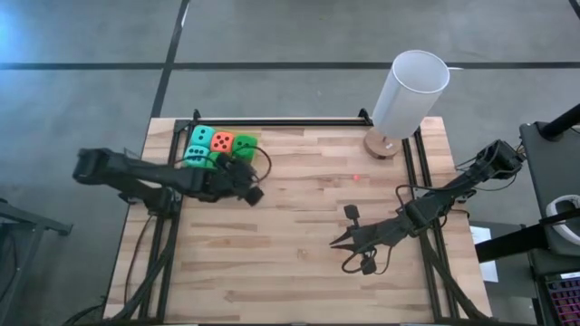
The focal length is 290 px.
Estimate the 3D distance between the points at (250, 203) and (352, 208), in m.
0.304
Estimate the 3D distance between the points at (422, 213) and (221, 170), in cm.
58.2
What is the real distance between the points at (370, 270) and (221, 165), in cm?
51.8
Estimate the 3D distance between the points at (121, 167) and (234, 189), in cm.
26.4
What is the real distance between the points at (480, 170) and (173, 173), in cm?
73.8
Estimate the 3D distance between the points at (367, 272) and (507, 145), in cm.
46.4
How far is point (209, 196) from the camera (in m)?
0.743
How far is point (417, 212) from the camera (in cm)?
72.0
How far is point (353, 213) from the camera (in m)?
0.785
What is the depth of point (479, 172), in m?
0.670
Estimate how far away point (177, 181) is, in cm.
72.0
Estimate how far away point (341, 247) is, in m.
0.798
